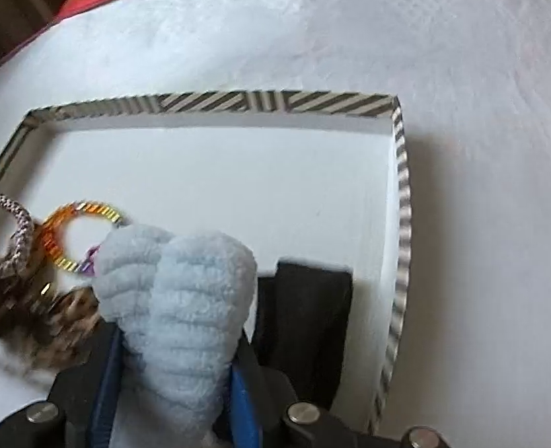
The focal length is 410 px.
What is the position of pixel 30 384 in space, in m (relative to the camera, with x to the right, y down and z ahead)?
(-0.156, 0.108, 0.216)

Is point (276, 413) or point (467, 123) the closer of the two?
point (276, 413)

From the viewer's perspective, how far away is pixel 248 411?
83mm

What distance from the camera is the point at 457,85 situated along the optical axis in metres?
0.29

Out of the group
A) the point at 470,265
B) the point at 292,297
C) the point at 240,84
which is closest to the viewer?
the point at 292,297

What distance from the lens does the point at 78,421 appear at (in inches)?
2.73

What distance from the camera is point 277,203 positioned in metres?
0.27

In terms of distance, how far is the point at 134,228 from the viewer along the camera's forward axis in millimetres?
117

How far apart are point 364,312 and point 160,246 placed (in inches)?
5.60

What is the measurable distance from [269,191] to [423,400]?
163 mm

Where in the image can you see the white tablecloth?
(515, 177)

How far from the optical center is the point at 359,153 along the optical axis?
0.911 feet

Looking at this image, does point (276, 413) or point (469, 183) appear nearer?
point (276, 413)

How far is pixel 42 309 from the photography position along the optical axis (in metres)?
0.23

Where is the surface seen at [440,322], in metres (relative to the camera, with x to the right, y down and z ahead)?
(0.096, 0.053, 0.211)

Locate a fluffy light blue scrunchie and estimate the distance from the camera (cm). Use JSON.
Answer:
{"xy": [178, 309], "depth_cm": 10.4}

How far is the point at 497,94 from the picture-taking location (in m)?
0.28

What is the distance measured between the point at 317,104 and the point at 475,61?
0.510 ft

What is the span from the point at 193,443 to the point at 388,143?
23.5 centimetres

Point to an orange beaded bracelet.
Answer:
(82, 233)
